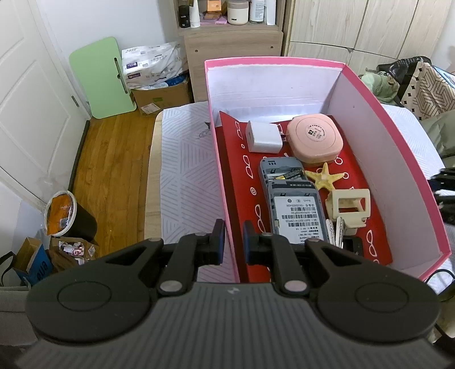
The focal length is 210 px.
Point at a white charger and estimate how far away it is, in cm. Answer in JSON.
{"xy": [263, 136], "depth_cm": 27.0}
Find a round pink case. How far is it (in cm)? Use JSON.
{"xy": [313, 136], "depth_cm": 26.8}
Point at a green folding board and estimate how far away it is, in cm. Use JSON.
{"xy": [95, 64], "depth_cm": 104.2}
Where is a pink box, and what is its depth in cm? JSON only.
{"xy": [258, 88], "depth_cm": 28.1}
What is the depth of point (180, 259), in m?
0.07
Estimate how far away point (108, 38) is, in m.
0.94
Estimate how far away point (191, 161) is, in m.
0.29
